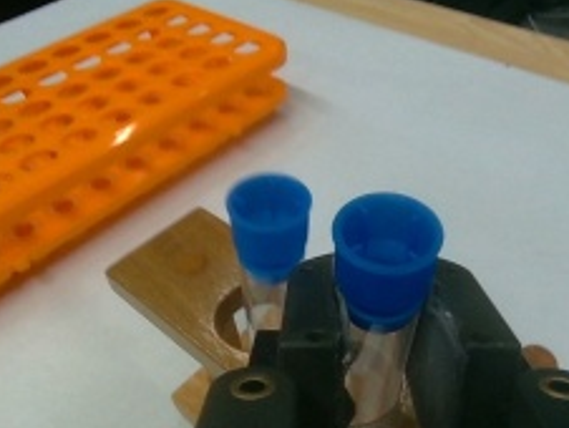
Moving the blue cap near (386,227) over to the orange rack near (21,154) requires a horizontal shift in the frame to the left.
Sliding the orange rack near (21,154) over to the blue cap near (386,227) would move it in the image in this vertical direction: down.
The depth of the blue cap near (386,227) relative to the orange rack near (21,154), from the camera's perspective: closer.
